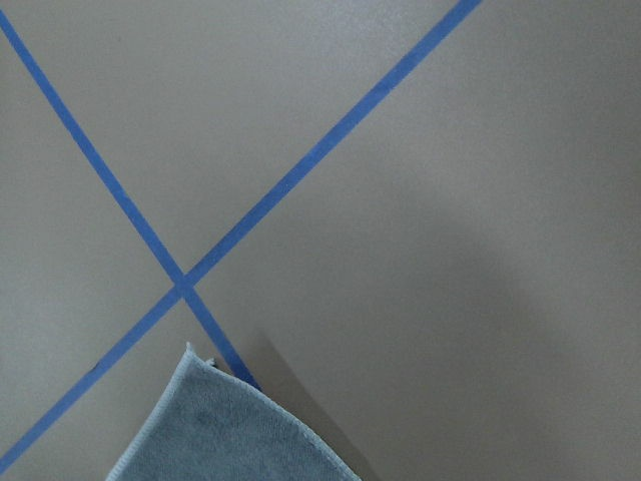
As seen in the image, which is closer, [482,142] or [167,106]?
[482,142]

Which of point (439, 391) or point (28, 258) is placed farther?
point (28, 258)

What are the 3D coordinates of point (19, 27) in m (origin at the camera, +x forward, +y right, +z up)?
(0.399, -0.262, 0.184)

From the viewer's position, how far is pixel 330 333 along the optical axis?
0.918ft

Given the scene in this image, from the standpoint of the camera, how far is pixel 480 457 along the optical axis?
9.71 inches

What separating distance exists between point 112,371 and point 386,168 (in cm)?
23.8

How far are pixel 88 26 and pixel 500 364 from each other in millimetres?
390

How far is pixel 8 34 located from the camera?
40.2 cm

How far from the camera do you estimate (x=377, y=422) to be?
0.872ft

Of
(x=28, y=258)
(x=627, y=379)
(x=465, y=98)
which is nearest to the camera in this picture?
(x=627, y=379)

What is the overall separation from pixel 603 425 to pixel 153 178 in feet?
1.03

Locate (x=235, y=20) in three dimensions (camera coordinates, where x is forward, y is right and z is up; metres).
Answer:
(0.325, -0.060, 0.154)

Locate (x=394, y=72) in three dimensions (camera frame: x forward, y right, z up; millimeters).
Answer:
(283, 45, 102)

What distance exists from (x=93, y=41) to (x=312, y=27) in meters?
0.19

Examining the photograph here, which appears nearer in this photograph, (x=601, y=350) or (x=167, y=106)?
(x=601, y=350)

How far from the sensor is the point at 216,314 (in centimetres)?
30.6

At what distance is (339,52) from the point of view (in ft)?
0.97

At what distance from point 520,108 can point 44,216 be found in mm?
352

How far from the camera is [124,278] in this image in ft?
1.09

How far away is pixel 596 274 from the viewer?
237 mm

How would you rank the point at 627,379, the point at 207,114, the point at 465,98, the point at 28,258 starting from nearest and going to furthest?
the point at 627,379 → the point at 465,98 → the point at 207,114 → the point at 28,258

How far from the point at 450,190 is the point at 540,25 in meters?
0.10

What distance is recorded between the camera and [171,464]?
296 mm
